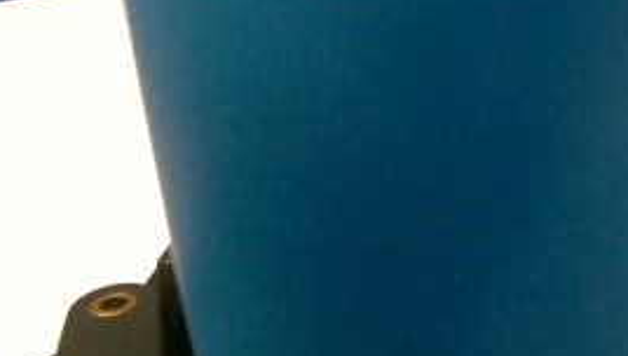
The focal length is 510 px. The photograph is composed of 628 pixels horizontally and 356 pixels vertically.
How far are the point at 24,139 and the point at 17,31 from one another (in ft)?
0.496

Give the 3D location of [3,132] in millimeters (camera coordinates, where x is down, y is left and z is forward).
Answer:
(-19, 127, 218)

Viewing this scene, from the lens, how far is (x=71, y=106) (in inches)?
9.35

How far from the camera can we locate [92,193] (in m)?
0.181

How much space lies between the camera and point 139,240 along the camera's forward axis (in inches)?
6.30

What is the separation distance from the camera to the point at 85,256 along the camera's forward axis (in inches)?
6.07

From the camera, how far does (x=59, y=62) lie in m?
0.283

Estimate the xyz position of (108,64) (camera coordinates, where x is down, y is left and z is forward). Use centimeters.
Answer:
(-6.0, 10.8, 27.7)

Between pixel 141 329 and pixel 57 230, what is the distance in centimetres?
10.9

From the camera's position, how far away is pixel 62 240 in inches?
6.32

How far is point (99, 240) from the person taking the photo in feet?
0.525

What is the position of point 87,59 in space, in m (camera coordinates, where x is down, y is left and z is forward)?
(-0.064, 0.122, 0.284)

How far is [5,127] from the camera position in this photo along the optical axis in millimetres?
222

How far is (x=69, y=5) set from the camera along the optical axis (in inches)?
14.71
